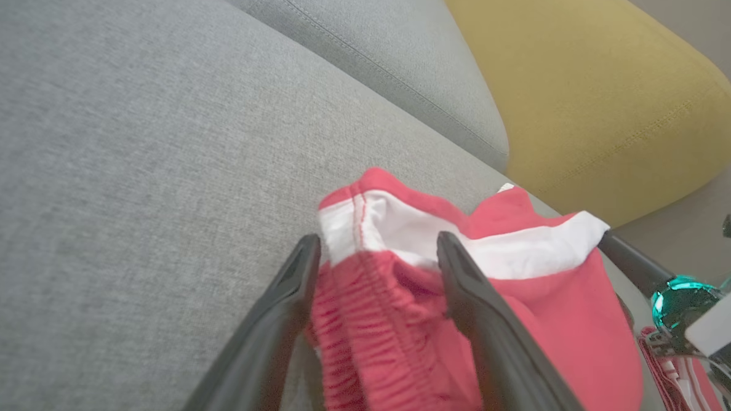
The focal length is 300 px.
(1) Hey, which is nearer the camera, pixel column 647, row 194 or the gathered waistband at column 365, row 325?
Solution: gathered waistband at column 365, row 325
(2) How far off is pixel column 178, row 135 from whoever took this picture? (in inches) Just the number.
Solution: 5.0
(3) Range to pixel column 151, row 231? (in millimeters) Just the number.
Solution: 101
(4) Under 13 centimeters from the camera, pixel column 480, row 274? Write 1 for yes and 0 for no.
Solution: 1
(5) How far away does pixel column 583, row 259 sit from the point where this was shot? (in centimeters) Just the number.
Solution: 19.3
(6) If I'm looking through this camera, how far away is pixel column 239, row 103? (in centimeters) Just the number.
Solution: 15.9
